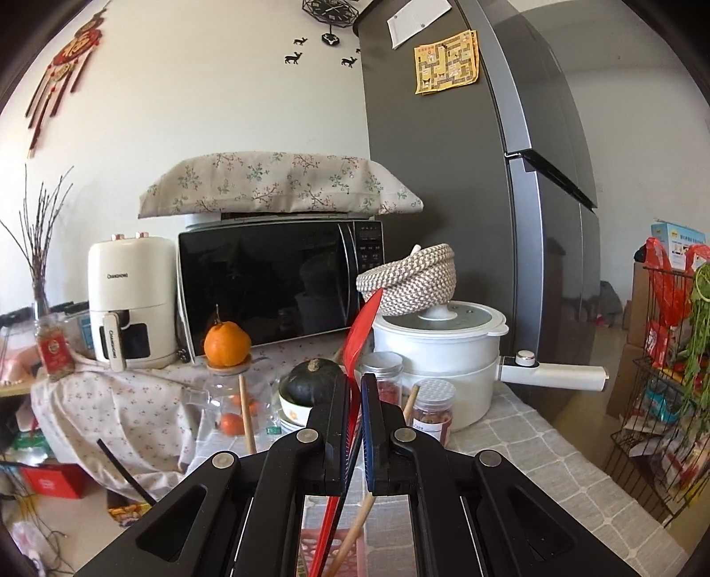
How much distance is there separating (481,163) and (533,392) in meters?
0.55

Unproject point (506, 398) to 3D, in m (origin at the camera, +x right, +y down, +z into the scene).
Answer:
(0.296, 0.170, 0.465)

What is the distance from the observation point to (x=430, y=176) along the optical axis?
2.212 feet

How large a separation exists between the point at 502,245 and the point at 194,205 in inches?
24.52

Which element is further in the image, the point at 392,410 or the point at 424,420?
the point at 424,420

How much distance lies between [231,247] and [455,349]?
1.389 feet

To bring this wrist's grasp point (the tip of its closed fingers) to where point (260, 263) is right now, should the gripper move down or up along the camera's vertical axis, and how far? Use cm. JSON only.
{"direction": "up", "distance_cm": 13.0}

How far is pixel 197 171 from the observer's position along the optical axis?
38.5cm

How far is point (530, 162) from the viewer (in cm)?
43.6

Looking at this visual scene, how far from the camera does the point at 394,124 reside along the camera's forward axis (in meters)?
0.74

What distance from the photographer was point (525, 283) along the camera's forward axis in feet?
1.65

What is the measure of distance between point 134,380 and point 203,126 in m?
0.77

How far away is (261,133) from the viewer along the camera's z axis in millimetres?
721

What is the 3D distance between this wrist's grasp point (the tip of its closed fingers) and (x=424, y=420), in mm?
230

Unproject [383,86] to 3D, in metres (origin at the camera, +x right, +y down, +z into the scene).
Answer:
(0.096, -0.813, 0.732)

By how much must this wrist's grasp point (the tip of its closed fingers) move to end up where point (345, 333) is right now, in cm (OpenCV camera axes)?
(-3.0, 1.5, 52.6)

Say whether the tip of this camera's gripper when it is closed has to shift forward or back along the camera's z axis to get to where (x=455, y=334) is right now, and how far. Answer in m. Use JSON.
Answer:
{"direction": "forward", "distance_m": 0.220}

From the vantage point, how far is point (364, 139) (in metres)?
0.89

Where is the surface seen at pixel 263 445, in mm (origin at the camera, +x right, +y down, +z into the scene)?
(-151, 217, 389)

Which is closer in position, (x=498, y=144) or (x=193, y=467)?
(x=193, y=467)

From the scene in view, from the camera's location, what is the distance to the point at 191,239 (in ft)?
1.38

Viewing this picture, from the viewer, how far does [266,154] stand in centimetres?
45.2

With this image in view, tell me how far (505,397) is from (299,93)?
1.12 m

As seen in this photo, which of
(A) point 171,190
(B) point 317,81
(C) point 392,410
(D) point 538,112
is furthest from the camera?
(B) point 317,81

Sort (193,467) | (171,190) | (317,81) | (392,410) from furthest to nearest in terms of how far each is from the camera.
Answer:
(317,81) → (171,190) → (193,467) → (392,410)

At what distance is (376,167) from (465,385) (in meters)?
0.49
